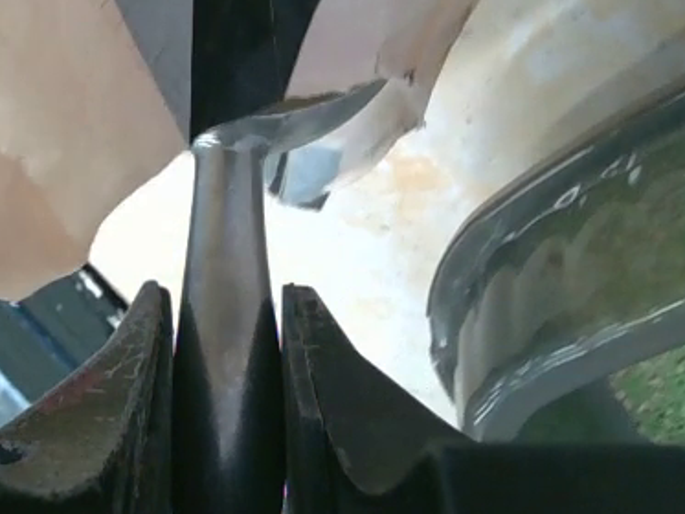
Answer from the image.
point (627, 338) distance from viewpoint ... 188 millimetres.
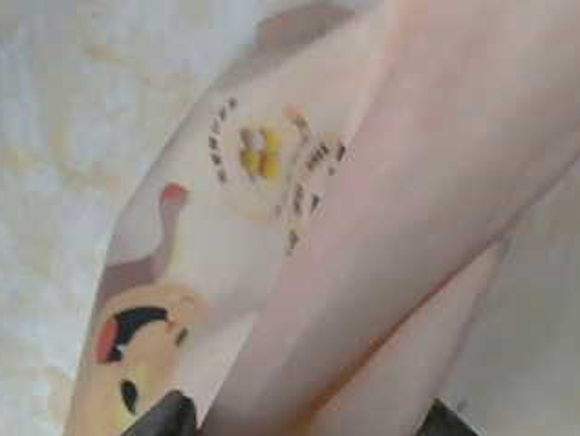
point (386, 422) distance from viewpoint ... 128 millimetres.
